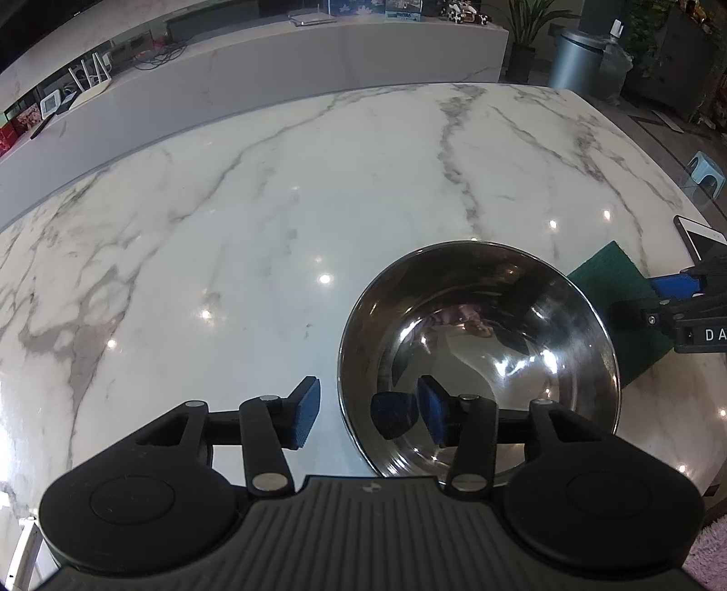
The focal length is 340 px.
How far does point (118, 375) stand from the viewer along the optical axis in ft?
0.632

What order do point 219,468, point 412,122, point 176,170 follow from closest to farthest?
point 219,468
point 176,170
point 412,122

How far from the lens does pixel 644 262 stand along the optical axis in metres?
0.257

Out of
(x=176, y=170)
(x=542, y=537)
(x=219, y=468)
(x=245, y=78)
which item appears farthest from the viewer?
(x=245, y=78)

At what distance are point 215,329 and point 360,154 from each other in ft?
0.707

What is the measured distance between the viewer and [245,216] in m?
0.268

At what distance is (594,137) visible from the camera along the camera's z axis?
37.9 cm

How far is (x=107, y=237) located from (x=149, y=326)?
139 mm

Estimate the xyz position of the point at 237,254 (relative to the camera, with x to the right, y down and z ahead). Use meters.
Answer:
(-0.102, -0.037, 0.248)

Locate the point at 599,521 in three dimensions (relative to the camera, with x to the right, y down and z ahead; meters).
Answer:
(0.039, 0.037, 0.039)

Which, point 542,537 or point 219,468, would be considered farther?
point 219,468

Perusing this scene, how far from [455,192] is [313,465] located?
0.246m

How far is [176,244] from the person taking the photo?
25.3 centimetres

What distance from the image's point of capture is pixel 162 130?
1.060 m

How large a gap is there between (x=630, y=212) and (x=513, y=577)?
1.341 ft

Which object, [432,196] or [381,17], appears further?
[381,17]

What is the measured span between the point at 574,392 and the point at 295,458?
15.5 cm

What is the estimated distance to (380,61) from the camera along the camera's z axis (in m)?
1.148

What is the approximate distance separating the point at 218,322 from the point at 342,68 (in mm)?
1329

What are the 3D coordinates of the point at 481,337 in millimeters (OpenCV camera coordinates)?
(63, 19, 183)

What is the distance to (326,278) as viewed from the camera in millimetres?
237

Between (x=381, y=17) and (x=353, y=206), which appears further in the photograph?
(x=381, y=17)

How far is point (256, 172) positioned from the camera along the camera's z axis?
0.300 meters
